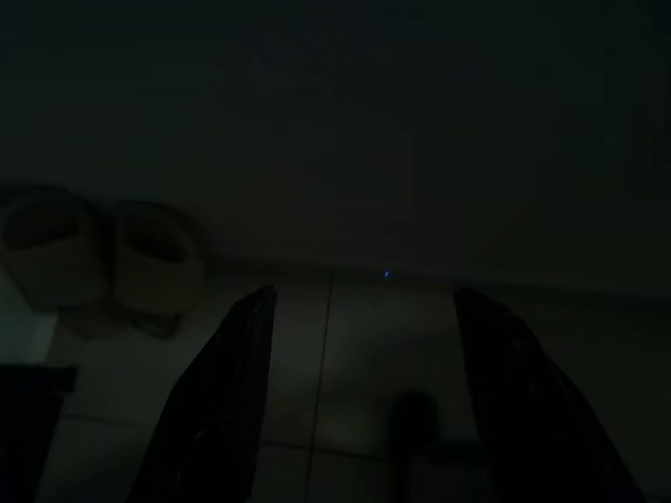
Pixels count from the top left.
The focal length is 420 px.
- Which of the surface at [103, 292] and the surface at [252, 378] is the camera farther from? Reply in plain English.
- The surface at [103, 292] is further.
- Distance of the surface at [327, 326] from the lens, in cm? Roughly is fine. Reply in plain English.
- Estimated at 65 cm.
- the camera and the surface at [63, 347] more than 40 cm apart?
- yes
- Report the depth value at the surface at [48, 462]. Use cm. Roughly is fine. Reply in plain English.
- Close to 60 cm.
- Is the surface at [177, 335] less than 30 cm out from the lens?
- no
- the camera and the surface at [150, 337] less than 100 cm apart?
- yes
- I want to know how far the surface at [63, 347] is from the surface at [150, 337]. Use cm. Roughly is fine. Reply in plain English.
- That's roughly 12 cm.
